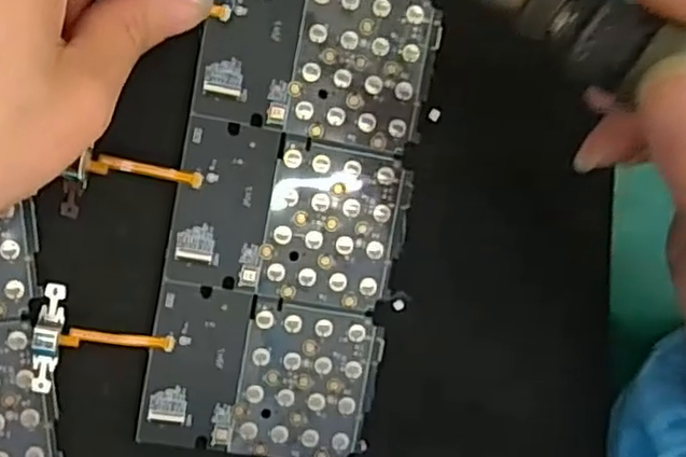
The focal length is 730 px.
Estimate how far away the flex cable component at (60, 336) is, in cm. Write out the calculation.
Edges: (29, 341), (175, 341)
Actual size ≈ 4.8 cm
Apparent size = 175 - 29 = 146 px
Distance = focal length × actual size / apparent size = 730 × 4.8 / 146 = 24.0 cm
